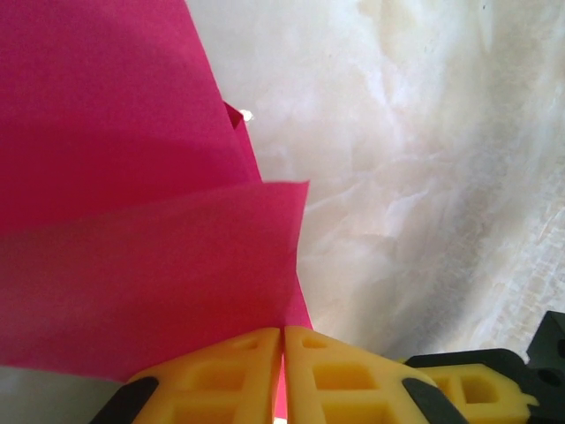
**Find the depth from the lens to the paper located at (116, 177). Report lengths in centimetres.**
5.2cm

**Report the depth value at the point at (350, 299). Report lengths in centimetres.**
10.9cm

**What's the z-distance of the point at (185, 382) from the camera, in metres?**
0.064m

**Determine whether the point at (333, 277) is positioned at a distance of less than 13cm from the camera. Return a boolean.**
true

